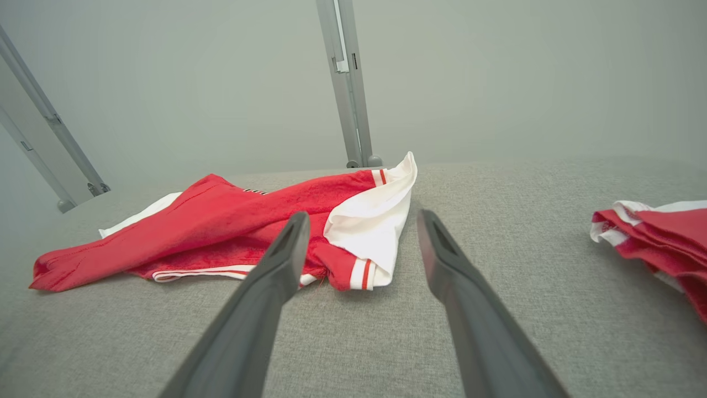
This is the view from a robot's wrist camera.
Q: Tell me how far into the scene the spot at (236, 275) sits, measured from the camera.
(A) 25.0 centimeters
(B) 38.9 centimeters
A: (A)
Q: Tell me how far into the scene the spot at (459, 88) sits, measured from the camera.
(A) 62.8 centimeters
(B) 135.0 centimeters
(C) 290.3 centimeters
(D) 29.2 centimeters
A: (A)
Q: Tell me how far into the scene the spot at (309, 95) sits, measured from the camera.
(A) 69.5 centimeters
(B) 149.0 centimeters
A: (A)
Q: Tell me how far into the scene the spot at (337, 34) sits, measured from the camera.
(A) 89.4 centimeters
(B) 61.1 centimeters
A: (B)
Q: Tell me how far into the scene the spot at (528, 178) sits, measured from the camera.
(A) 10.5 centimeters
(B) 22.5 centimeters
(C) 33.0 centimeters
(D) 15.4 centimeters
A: (C)
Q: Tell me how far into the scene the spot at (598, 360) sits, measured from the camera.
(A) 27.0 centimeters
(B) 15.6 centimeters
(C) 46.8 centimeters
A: (B)
